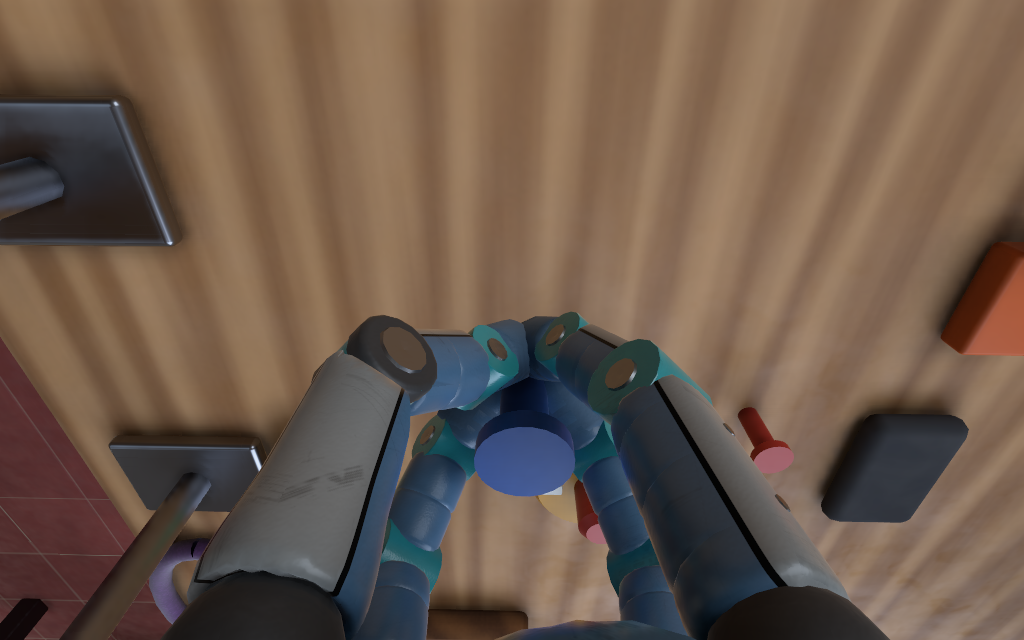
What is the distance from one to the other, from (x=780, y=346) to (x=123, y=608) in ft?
1.30

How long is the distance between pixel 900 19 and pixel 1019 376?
0.763 feet

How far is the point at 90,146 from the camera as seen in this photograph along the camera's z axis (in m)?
0.21

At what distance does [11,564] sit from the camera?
1.81 meters

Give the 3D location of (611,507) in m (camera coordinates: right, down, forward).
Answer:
(0.023, 0.043, 0.109)

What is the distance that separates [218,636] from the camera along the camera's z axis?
0.04m

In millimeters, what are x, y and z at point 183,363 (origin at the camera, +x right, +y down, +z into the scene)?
(-202, 27, 294)

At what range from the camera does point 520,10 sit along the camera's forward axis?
0.639 ft

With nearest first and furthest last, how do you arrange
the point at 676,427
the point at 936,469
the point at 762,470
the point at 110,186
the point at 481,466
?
the point at 676,427, the point at 481,466, the point at 110,186, the point at 762,470, the point at 936,469

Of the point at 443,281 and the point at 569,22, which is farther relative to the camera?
the point at 443,281

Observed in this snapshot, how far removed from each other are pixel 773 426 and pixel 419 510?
0.28 m

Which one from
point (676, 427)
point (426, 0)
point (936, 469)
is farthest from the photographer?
point (936, 469)

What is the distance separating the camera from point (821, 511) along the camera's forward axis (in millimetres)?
355

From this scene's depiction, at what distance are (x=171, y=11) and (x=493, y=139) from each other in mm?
141

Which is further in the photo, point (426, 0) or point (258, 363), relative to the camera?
point (258, 363)

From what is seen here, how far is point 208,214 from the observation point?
243mm

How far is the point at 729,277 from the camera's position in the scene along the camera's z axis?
0.26 meters

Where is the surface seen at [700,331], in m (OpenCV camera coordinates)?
(0.108, 0.007, 0.274)

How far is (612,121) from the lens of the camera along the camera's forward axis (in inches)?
8.51

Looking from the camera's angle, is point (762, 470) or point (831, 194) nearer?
point (831, 194)

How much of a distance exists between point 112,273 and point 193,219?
64 mm

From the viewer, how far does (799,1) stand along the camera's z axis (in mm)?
191

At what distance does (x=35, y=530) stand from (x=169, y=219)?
7.364 feet
